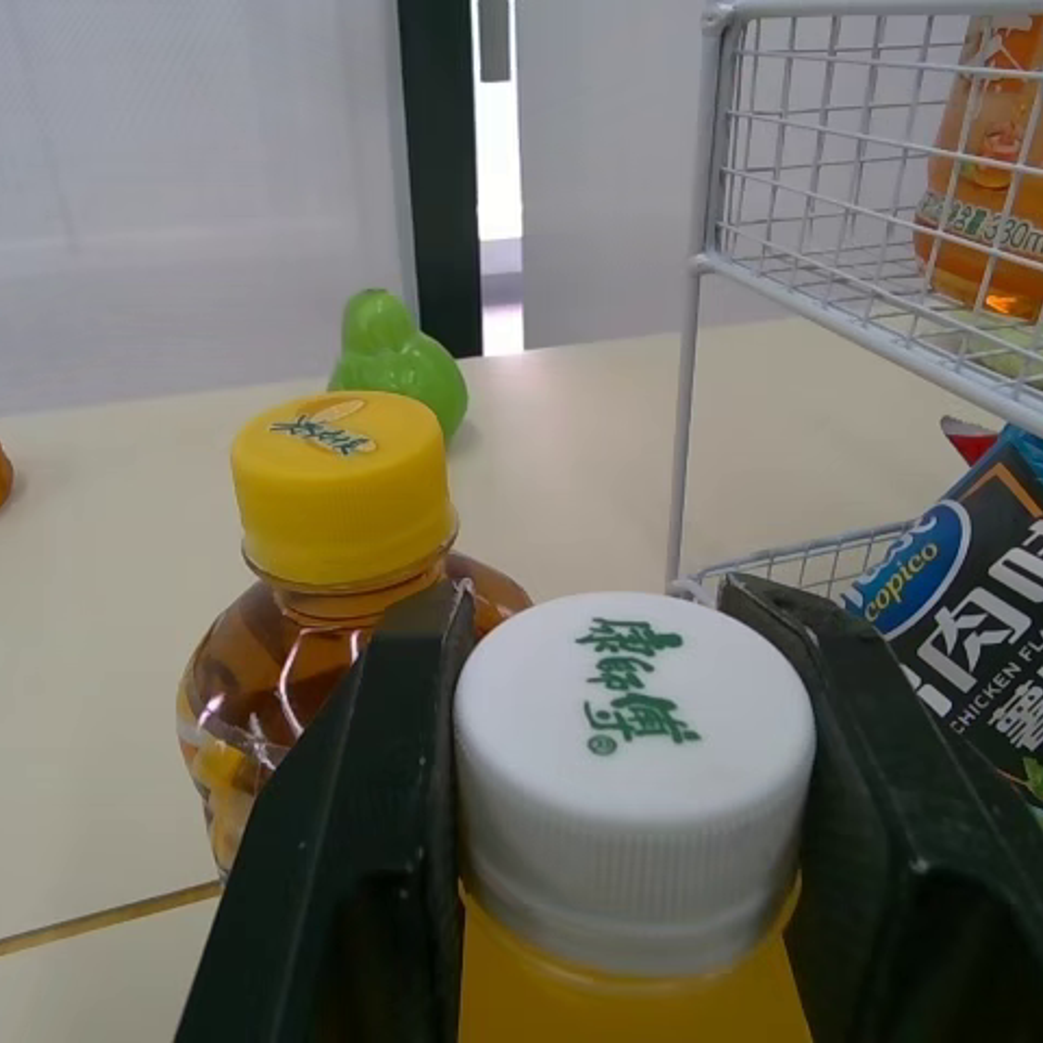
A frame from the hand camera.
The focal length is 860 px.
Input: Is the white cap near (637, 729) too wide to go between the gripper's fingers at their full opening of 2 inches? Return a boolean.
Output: false
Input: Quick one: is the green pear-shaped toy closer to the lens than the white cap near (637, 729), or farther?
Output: farther
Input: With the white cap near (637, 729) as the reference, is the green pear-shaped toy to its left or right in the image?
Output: left
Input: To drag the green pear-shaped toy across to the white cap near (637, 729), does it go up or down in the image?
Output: down
